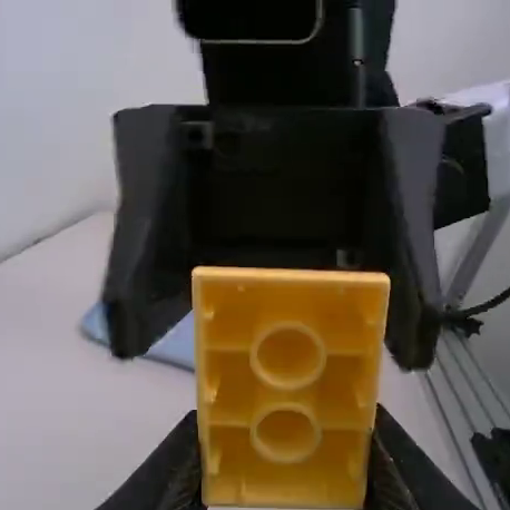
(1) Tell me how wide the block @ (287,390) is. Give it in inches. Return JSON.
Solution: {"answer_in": 1.3}
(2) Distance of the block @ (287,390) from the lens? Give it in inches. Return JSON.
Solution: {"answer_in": 3.0}
